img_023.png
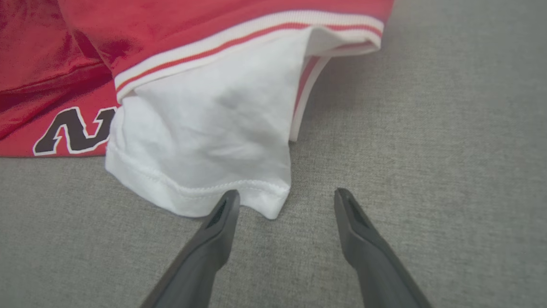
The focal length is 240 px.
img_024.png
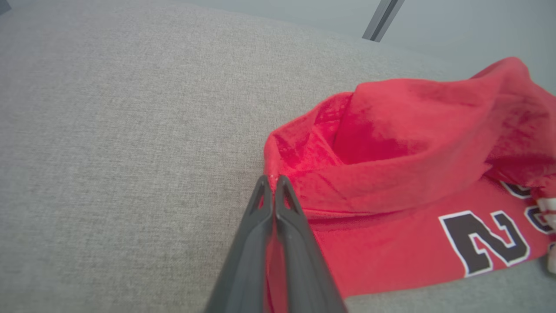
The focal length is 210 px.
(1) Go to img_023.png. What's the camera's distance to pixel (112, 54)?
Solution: 158 millimeters
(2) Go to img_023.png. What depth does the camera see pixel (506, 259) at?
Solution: 85 millimeters
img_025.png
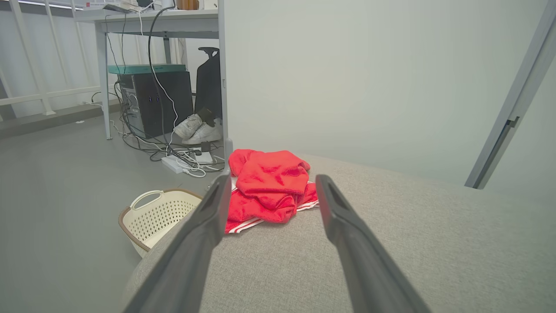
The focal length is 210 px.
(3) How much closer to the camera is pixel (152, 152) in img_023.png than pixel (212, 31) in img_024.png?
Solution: 121 millimeters
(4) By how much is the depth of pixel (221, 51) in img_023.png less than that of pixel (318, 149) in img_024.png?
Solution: 43 millimeters
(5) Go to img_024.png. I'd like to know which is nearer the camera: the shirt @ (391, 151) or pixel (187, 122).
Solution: The shirt @ (391, 151)
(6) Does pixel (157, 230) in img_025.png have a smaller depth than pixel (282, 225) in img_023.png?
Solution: No
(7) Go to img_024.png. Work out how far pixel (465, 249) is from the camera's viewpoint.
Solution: 148 millimeters
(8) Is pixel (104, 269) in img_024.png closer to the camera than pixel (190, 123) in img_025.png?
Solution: Yes
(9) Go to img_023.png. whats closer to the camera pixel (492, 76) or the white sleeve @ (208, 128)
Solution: The white sleeve @ (208, 128)
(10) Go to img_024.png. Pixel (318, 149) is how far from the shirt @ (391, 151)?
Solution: 49 millimeters
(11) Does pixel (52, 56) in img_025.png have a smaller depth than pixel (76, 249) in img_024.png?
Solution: No
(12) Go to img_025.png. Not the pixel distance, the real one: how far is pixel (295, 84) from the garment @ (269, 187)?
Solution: 587 millimeters
